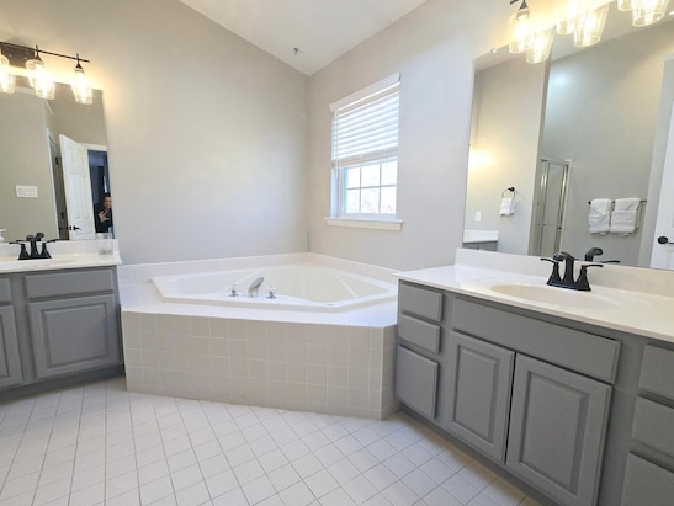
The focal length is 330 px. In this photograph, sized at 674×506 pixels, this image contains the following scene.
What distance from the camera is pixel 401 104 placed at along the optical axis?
7.84ft

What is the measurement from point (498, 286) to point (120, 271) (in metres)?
2.68

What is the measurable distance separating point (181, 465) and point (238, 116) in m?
2.66

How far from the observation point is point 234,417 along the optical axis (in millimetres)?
1804

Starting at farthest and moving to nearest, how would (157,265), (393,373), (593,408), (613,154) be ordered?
(157,265)
(393,373)
(613,154)
(593,408)

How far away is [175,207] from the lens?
277cm

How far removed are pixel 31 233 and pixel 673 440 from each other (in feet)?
10.9

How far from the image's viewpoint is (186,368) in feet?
6.43

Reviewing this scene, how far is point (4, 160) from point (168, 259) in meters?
1.17

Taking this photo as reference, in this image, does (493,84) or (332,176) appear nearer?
(493,84)

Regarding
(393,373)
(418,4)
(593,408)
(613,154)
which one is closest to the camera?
(593,408)

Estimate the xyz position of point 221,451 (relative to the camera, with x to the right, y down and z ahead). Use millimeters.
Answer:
(-546, 933, 1547)

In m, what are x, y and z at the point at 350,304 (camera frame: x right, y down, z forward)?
(0.08, 0.32, 2.03)

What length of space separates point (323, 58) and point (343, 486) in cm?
313

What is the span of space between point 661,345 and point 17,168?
334cm

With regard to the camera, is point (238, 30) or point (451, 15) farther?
point (238, 30)

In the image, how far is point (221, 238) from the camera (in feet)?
9.90

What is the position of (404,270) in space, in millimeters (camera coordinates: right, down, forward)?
(494, 128, 2451)

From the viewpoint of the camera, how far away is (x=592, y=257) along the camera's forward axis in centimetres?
150

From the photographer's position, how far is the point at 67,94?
91.4 inches

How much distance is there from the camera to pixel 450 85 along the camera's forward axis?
80.8 inches

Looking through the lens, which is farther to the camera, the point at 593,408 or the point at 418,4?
the point at 418,4

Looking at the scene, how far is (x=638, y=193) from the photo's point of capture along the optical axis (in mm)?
1371
